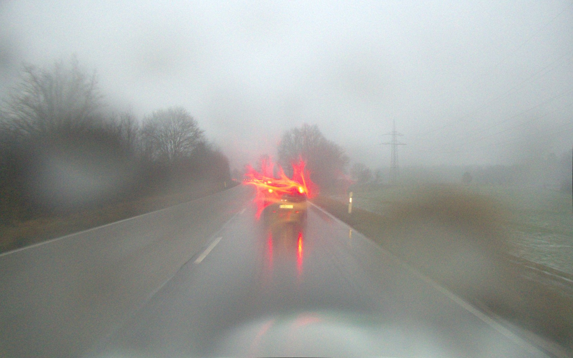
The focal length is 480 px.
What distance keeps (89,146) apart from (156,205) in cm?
796

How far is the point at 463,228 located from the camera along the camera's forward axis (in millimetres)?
42950

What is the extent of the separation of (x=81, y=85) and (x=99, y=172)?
17.4 ft

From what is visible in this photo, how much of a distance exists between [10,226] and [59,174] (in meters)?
6.61

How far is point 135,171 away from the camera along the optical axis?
126 ft

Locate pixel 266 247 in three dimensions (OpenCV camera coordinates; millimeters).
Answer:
(-901, 2466, 17371)

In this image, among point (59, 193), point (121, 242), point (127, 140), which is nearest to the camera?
point (121, 242)

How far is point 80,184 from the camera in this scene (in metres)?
23.4

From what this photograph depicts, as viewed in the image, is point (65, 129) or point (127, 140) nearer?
point (65, 129)

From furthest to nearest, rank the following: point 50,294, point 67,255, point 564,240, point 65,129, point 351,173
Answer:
point 564,240 > point 65,129 > point 351,173 > point 67,255 > point 50,294

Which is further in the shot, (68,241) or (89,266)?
(68,241)

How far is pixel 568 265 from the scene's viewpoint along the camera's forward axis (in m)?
24.9

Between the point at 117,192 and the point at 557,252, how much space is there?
27.6m

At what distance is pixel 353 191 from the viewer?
68.4ft

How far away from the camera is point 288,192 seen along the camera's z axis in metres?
17.5

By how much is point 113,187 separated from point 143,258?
25.9 meters

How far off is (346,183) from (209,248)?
11593 mm

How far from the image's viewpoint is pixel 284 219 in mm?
17409

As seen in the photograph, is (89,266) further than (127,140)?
No

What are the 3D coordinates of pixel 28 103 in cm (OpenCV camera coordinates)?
(-1406, -372, 2578)

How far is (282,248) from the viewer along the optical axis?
56.9 feet

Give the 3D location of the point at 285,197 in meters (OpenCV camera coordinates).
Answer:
(-0.22, 0.74, 17.44)

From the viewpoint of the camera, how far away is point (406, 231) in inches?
554
